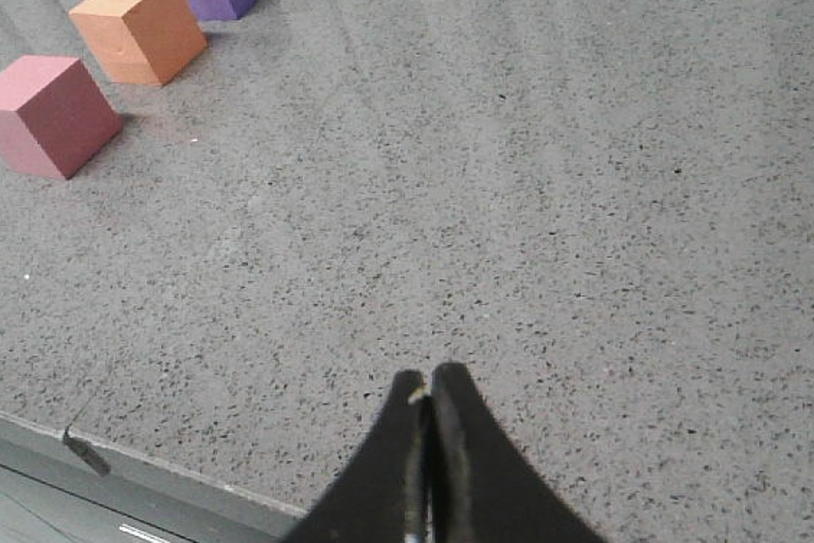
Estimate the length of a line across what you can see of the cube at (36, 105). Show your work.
Physical size ≈ 8.1 cm
Endpoints: (8, 68), (81, 164)
Size in pixels = √((81 − 8)² + (164 − 68)²) = 121 px
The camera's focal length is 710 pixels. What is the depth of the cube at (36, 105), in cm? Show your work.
Depth = focal length × physical size ÷ size in pixels = 710 × 8.1 ÷ 121 = 47.5 cm
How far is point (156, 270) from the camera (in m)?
0.40
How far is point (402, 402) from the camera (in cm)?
9.9
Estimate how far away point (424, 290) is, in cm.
34.3
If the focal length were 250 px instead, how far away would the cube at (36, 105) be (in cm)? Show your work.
Depth = focal length × physical size ÷ size in pixels = 250 × 8.1 ÷ 121 = 16.7 cm
